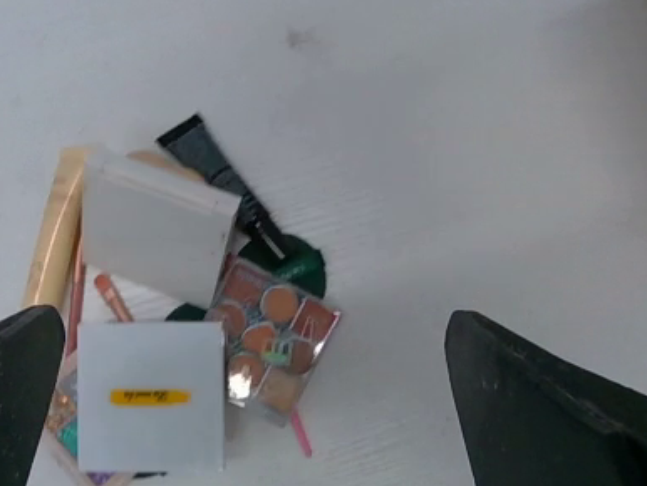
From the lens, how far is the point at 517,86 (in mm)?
382

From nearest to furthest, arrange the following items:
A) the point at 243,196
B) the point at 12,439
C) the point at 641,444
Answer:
the point at 641,444 → the point at 12,439 → the point at 243,196

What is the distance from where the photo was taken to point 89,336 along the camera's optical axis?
329 mm

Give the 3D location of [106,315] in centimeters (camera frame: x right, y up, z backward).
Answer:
(-12.1, -4.1, -35.9)

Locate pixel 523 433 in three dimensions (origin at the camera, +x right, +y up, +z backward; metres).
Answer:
(0.032, -0.030, -0.106)

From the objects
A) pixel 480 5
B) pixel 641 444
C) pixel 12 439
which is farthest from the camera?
pixel 480 5

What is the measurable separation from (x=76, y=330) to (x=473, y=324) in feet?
0.92

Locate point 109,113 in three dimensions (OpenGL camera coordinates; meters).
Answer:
(-0.122, 0.074, -0.367)

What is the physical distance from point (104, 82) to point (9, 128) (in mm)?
60

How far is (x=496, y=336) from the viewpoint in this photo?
122 mm

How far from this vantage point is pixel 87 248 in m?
0.35

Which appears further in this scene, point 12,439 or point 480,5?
point 480,5

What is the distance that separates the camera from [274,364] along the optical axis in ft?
1.16

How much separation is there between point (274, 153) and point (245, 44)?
66 millimetres

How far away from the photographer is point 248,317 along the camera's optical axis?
35.1 centimetres

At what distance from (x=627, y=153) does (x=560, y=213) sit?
0.05 meters

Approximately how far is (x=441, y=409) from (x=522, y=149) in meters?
0.15

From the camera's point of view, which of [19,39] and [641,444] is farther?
[19,39]

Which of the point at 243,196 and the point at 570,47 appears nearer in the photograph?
the point at 243,196

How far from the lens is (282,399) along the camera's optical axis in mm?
354

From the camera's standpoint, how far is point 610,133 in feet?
1.26

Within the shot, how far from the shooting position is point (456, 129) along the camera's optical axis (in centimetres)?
37.8

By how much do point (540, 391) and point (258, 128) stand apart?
0.29 metres
